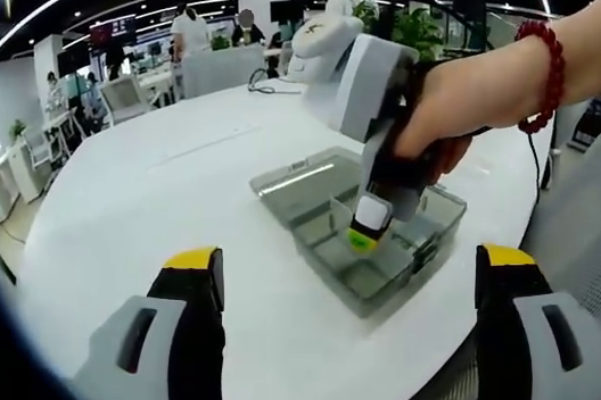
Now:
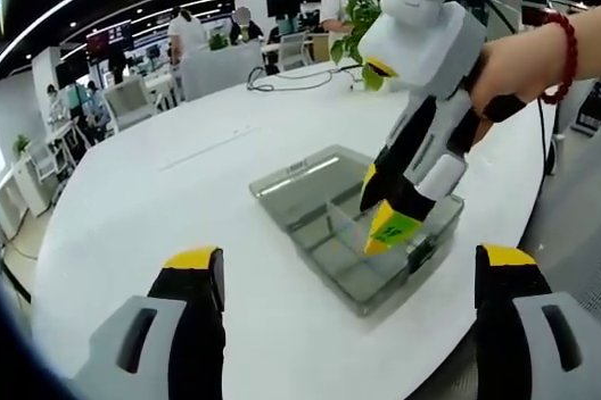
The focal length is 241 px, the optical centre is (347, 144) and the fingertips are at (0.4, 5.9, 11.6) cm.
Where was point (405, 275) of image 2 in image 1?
[408, 275]
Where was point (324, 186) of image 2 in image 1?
[327, 185]
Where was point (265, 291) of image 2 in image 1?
[265, 287]
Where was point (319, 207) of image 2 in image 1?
[321, 204]
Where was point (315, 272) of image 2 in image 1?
[318, 269]
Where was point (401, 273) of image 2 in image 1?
[403, 272]
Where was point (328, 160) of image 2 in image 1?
[330, 161]
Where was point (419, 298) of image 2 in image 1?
[422, 297]
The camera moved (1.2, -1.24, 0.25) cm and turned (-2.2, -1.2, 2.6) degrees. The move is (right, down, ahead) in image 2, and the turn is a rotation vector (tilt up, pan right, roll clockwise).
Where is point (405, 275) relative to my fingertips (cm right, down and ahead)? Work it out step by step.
Same point in image 1: (408, 275)
Lens distortion: too large to triangulate
Estimated depth ≈ 18.9 cm
Right of the camera ≈ 5.3 cm
Down from the camera ≈ 11.9 cm
From the fingertips = (right, down, depth) - fingertips = (5.3, 11.9, 18.9) - (0.4, 5.9, 11.6) = (4.9, 6.0, 7.3) cm
Between the fingers? no
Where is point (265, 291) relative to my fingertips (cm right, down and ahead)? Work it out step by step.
Same point in image 1: (265, 287)
Lens distortion: too large to triangulate
Estimated depth ≈ 20.1 cm
Right of the camera ≈ -8.3 cm
Down from the camera ≈ 15.0 cm
From the fingertips = (right, down, depth) - fingertips = (-8.3, 15.0, 20.1) - (0.4, 5.9, 11.6) = (-8.7, 9.1, 8.5) cm
Between the fingers? no
